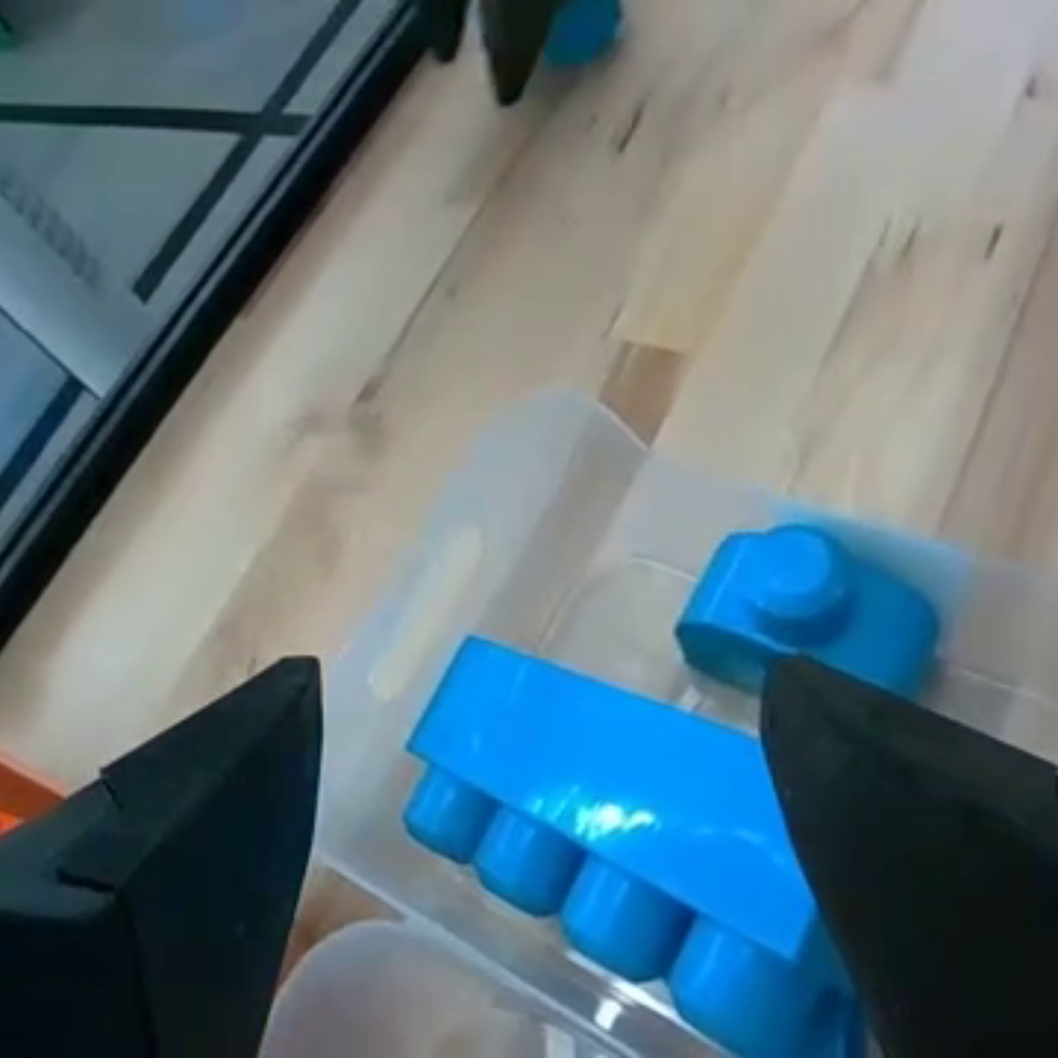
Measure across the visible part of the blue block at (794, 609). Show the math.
Real size ≈ 6.2 cm
Edges: (689, 606), (936, 615)
Size in pixels = √((936 − 689)² + (615 − 606)²) = 247 px
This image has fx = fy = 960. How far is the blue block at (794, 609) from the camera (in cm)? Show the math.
Depth = focal length × real size / size in pixels = 960 × 6.2 / 247 = 24.1 cm
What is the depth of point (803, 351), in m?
0.337
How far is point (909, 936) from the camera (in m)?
0.078
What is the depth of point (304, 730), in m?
0.095
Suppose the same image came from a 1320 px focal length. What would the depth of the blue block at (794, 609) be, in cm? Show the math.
Depth = focal length × real size / size in pixels = 1320 × 6.2 / 247 = 33.1 cm
